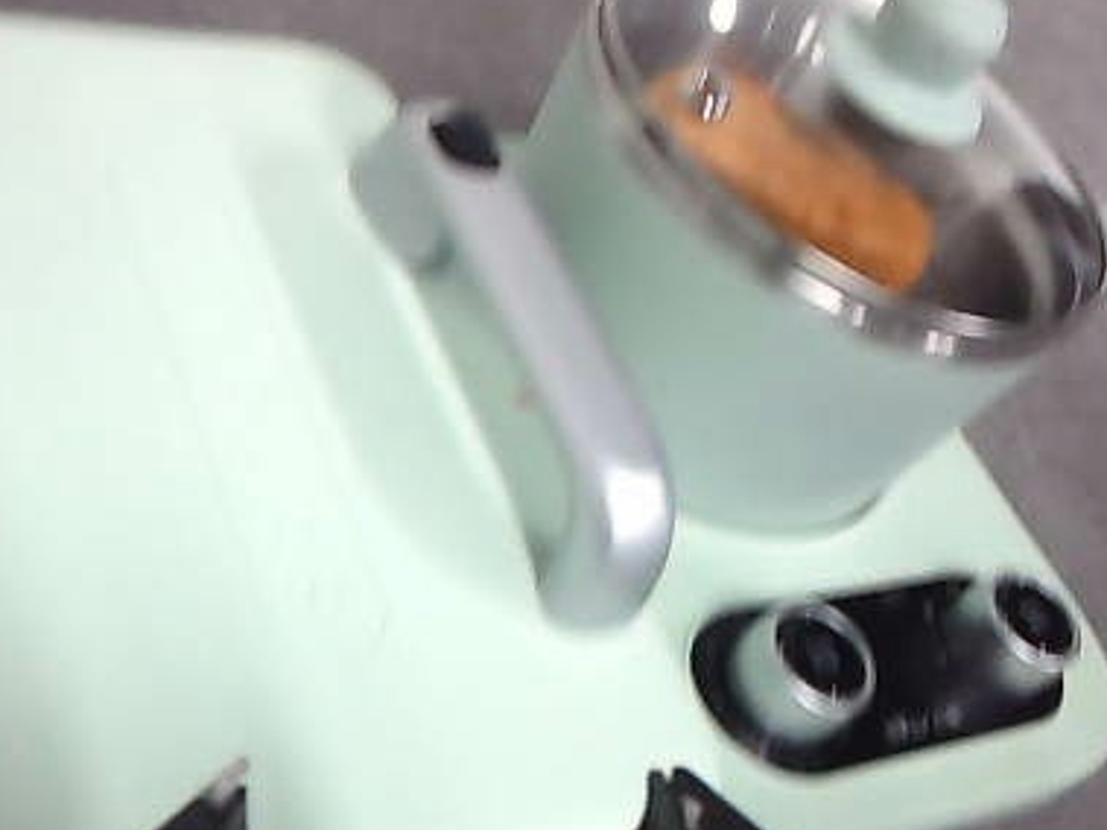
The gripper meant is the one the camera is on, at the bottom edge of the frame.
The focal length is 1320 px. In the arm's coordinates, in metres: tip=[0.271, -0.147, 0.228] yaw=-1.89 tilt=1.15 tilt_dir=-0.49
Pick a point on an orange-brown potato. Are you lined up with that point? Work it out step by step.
Orange-brown potato: at (798, 182)
Where the gripper would land, going straight down: below the picture
Offset right in the picture: about 0.114 m
Offset up in the picture: about 0.237 m
Picture right, in the arm's axes = (cos(yaw), sin(yaw)) = (cos(-1.89), sin(-1.89)) = (-0.314, -0.949)
Picture up, in the arm's axes = (-sin(yaw), cos(yaw)) = (0.949, -0.314)
Move = offset right * picture right + offset up * picture up = 0.114 * (-0.314, -0.949) + 0.237 * (0.949, -0.314) = (0.189, -0.183) m
New position = tip + move = (0.271, -0.147) + (0.189, -0.183) = (0.460, -0.330) m
Distance to move = sqrt(0.189^2 + (-0.183)^2) = 0.263 m
Lined up (within 0.02 m)? 0.263 >= 0.02, so no
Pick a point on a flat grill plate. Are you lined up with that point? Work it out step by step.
Flat grill plate: at (54, 413)
Where the gripper would land, going straight down: below the picture
Offset right in the picture: about -0.052 m
Offset up in the picture: about 0.137 m
Picture right, in the arm's axes = (cos(yaw), sin(yaw)) = (cos(-1.89), sin(-1.89)) = (-0.314, -0.949)
Picture up, in the arm's axes = (-sin(yaw), cos(yaw)) = (0.949, -0.314)
Move = offset right * picture right + offset up * picture up = -0.052 * (-0.314, -0.949) + 0.137 * (0.949, -0.314) = (0.146, 0.006) m
New position = tip + move = (0.271, -0.147) + (0.146, 0.006) = (0.417, -0.141) m
Distance to move = sqrt(0.146^2 + 0.006^2) = 0.146 m
Lined up (within 0.02 m)? 0.146 >= 0.02, so no
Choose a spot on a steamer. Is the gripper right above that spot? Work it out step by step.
Steamer: at (755, 352)
Where the gripper would land, going straight down: below the picture
Offset right in the picture: about 0.104 m
Offset up in the picture: about 0.187 m
Picture right, in the arm's axes = (cos(yaw), sin(yaw)) = (cos(-1.89), sin(-1.89)) = (-0.314, -0.949)
Picture up, in the arm's axes = (-sin(yaw), cos(yaw)) = (0.949, -0.314)
Move = offset right * picture right + offset up * picture up = 0.104 * (-0.314, -0.949) + 0.187 * (0.949, -0.314) = (0.145, -0.157) m
New position = tip + move = (0.271, -0.147) + (0.145, -0.157) = (0.416, -0.304) m
Distance to move = sqrt(0.145^2 + (-0.157)^2) = 0.214 m
Lined up (within 0.02 m)? 0.214 >= 0.02, so no
